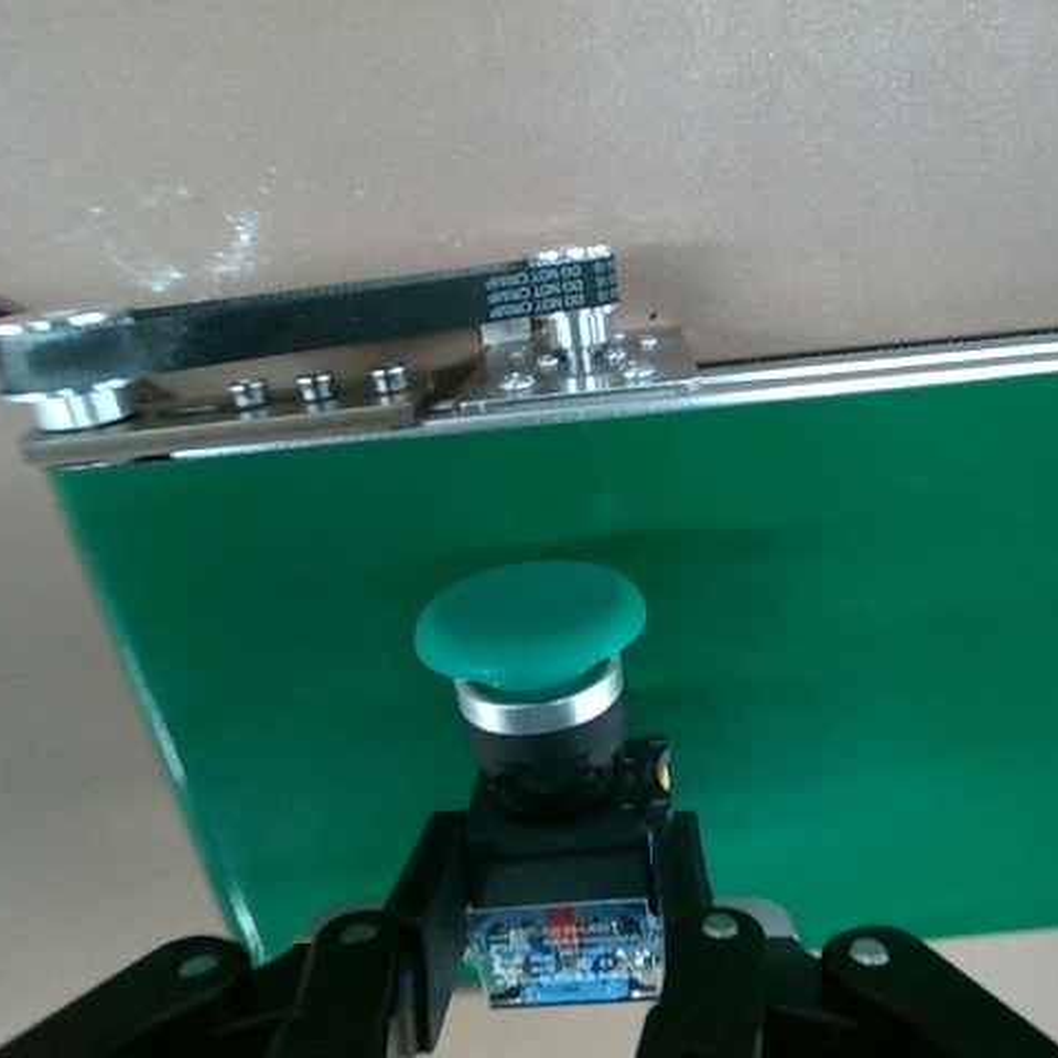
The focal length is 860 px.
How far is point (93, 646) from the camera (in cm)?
26.1
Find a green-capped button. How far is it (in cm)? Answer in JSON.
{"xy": [530, 627], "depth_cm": 13.9}
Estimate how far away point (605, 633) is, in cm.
13.9
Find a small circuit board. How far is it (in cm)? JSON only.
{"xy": [569, 953], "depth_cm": 14.8}
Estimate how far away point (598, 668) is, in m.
0.140
